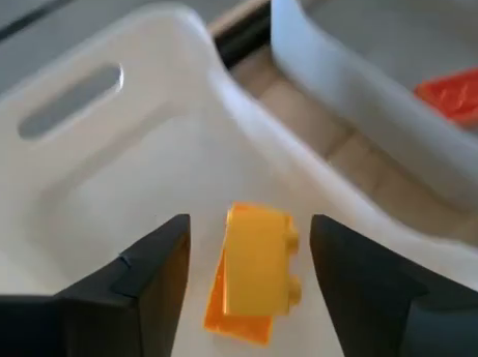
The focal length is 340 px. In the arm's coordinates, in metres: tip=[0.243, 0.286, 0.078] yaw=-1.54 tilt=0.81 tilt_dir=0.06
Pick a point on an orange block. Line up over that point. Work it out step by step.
Orange block: pixel (247, 327)
Going straight down, the gripper lands at: (256, 232)
Offset right in the image ≈ -0.002 m
Offset up in the image ≈ -0.026 m
Image right, in the arm's axes = (cos(yaw), sin(yaw)) = (cos(-1.54), sin(-1.54)) = (0.031, -1.000)
Image up, in the arm's axes = (-sin(yaw), cos(yaw)) = (1.000, 0.031)
Move = offset right × image right + offset up × image up = -0.002 × (0.031, -1.000) + (-0.026) × (1.000, 0.031) = (-0.026, 0.001) m
New position = tip + move = (0.243, 0.286) + (-0.026, 0.001) = (0.217, 0.287) m
Length of the move = √((-0.026)² + 0.001²) = 0.026 m
Lined up before the move (within 0.02 m)? 0.026 ≥ 0.02, so no
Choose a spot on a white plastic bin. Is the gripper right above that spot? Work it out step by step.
White plastic bin: pixel (383, 36)
Going straight down, the gripper lands at: (256, 232)
Offset right in the image ≈ 0.107 m
Offset up in the image ≈ 0.177 m
Image right, in the arm's axes = (cos(yaw), sin(yaw)) = (cos(-1.54), sin(-1.54)) = (0.031, -1.000)
Image up, in the arm's axes = (-sin(yaw), cos(yaw)) = (1.000, 0.031)
Move = offset right × image right + offset up × image up = 0.107 × (0.031, -1.000) + 0.177 × (1.000, 0.031) = (0.180, -0.102) m
New position = tip + move = (0.243, 0.286) + (0.180, -0.102) = (0.423, 0.184) m
Length of the move = √(0.180² + (-0.102)²) = 0.207 m
Lined up (within 0.02 m)? 0.207 ≥ 0.02, so no
